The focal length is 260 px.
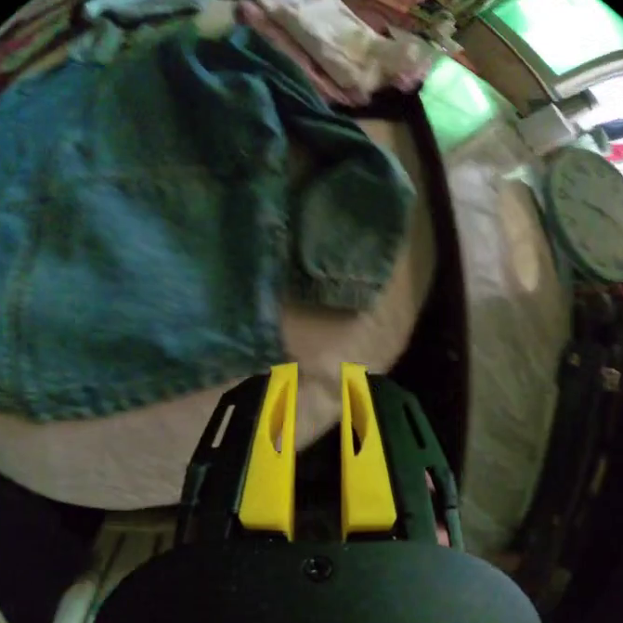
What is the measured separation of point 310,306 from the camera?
0.296m

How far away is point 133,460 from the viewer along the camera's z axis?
0.690ft

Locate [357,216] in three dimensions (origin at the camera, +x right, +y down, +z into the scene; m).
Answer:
(0.049, -0.104, 0.276)

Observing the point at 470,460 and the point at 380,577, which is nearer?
the point at 380,577

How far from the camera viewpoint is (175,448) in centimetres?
22.9

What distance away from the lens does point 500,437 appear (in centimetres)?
30.0

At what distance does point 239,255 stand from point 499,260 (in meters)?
0.373

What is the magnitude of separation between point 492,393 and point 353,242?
281 mm

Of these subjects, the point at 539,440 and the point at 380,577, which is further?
the point at 539,440

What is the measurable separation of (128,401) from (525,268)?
2.028 ft

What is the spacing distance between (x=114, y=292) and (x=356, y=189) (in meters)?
0.263

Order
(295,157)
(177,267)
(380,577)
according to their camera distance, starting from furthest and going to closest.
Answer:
(295,157) → (177,267) → (380,577)

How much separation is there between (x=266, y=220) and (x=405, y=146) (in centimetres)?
31.8

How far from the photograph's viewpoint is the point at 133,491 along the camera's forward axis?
20.1cm

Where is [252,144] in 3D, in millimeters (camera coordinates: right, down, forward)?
(-61, -179, 247)

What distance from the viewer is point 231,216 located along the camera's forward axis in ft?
0.816

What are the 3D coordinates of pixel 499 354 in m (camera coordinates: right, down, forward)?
(0.273, 0.049, 0.316)

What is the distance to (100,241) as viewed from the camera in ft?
0.676

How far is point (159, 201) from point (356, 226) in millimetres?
209

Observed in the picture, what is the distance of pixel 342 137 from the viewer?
25.8 cm

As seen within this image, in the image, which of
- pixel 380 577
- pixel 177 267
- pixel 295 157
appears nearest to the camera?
pixel 380 577

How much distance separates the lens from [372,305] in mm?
284

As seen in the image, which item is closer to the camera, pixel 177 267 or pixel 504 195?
pixel 177 267
